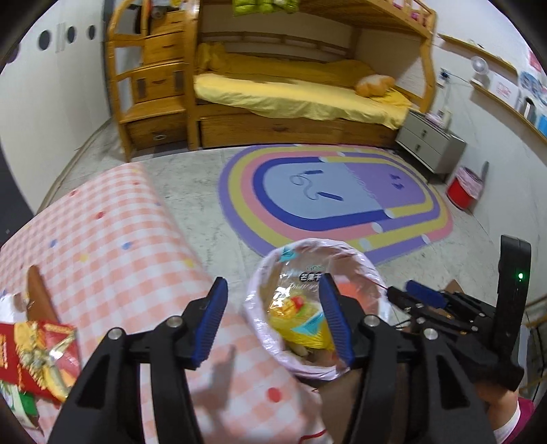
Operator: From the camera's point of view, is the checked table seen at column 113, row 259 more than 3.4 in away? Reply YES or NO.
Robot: YES
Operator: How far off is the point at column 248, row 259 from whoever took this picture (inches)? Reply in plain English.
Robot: Approximately 28 in.
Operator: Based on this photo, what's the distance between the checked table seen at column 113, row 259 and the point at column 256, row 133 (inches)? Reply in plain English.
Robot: Best guess: 46 in.
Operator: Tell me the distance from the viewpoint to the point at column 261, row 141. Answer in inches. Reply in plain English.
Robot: The depth is 48 in.
